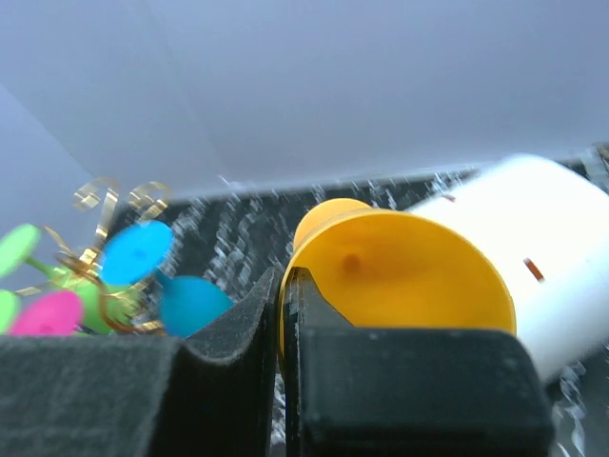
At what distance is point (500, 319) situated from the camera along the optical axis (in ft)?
0.455

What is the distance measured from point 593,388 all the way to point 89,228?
1087 millimetres

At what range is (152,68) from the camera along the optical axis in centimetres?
72.3

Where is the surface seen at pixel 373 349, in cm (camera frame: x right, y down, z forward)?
(0.6, 1.0, 3.3)

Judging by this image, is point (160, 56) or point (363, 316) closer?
point (363, 316)

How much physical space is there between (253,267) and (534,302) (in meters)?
0.523

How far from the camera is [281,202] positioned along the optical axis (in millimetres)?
845

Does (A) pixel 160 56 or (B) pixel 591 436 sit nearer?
(B) pixel 591 436

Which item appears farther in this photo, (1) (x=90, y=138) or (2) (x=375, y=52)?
(1) (x=90, y=138)

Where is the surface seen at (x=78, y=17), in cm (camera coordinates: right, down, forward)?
(-40.8, -38.5, 66.6)

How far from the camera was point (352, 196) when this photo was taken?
79.3cm

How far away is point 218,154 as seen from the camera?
86.8cm

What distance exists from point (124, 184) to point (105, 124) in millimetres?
198

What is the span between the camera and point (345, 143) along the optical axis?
0.782 meters

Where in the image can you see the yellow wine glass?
(400, 271)

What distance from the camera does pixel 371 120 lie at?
0.731 metres

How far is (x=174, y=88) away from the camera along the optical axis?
75.2cm

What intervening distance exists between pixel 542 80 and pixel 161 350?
758 mm
